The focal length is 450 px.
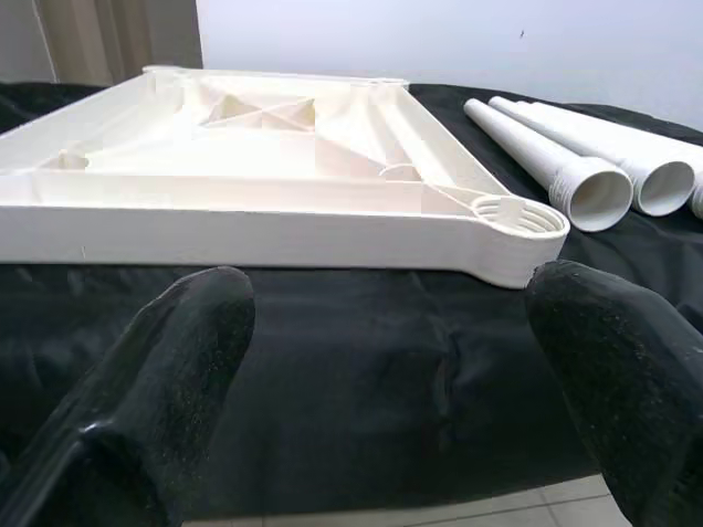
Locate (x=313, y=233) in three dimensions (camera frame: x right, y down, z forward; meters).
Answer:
(-0.021, -0.016, 0.245)

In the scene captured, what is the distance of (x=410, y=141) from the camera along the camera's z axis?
425 millimetres

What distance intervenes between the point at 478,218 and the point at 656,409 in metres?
0.195

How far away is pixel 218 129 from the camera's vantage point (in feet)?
1.186

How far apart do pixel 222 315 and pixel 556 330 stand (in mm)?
63

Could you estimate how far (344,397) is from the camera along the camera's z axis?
215mm

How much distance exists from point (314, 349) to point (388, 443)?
0.061 metres

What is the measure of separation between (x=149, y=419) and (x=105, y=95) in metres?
0.477

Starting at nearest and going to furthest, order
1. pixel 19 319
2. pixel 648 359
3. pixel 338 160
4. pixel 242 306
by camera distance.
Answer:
pixel 648 359 < pixel 242 306 < pixel 19 319 < pixel 338 160

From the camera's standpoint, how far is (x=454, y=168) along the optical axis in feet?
1.147

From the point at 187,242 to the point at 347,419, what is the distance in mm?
123

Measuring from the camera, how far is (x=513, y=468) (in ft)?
0.791

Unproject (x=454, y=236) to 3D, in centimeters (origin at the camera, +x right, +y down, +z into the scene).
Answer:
(5.7, -1.5, 25.0)

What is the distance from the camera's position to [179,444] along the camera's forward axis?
6.5 centimetres

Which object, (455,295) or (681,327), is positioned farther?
(455,295)

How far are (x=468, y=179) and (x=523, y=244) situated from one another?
0.100 metres

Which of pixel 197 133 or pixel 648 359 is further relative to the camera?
pixel 197 133

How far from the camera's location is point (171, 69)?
57.9 cm

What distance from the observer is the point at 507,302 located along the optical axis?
0.800ft

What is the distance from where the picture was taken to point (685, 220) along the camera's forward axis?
34.1cm

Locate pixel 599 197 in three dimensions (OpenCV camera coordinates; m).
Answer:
(0.177, -0.048, 0.320)

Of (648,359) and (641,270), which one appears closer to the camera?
(648,359)

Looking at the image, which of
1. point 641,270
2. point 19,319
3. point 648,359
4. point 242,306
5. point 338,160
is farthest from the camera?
point 338,160
